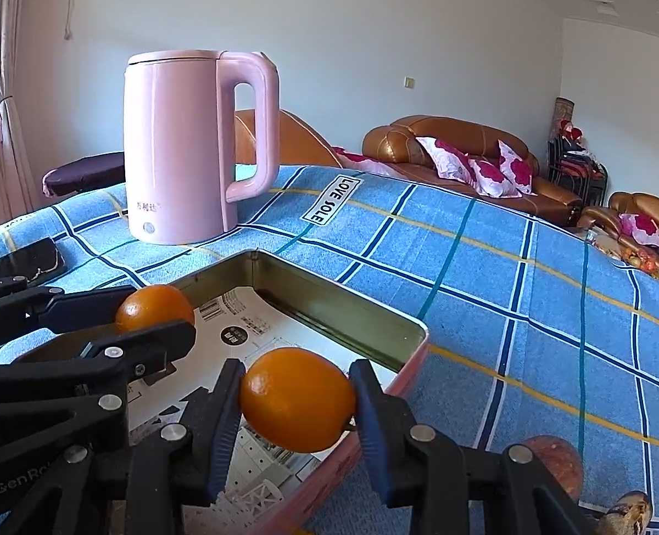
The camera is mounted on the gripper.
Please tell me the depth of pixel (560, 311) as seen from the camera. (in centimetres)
26.5 centimetres.
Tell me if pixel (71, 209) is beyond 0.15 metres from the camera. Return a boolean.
True
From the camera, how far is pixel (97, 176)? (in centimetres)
136.9 centimetres.
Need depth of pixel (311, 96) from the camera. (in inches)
85.3 inches.
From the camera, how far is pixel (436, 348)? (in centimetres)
23.6 centimetres.
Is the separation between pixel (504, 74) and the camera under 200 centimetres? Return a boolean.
False
